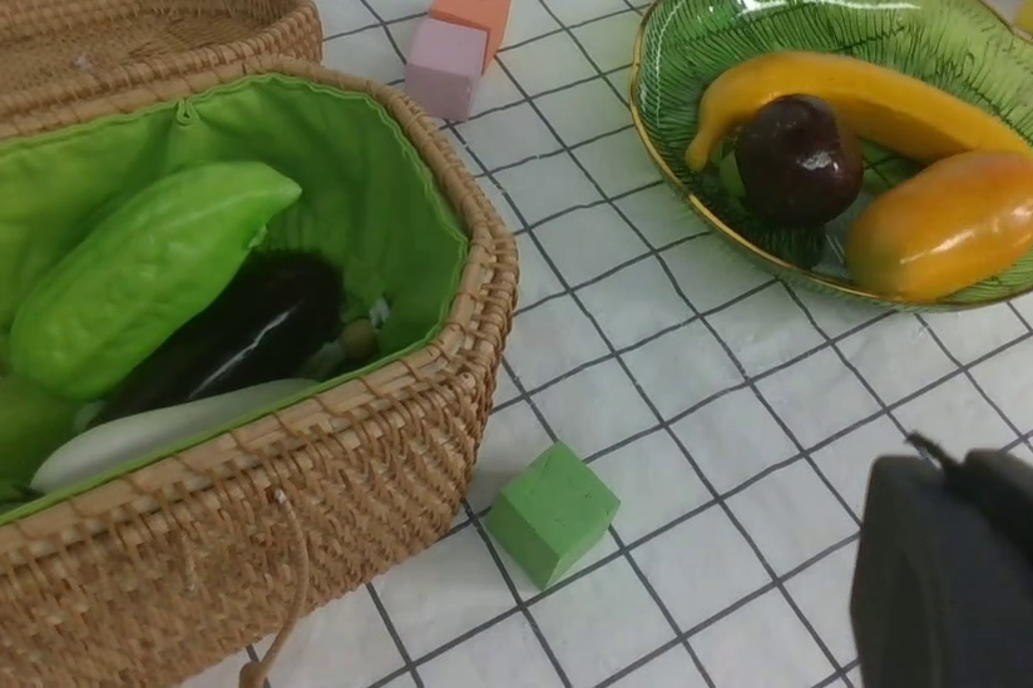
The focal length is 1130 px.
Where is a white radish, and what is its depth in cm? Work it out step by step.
Position in the image: (157, 425)
Opposite edges: (34, 475), (294, 378)
Apparent span = sqrt((294 - 34)^2 + (475 - 378)^2) = 278 px
Real span: about 9.5 cm
Distance = focal length * real span / apparent span = 1130 * 9.5 / 278 = 38.6 cm
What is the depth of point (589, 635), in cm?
44.0
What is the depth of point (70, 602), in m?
0.327
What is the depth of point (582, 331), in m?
0.530
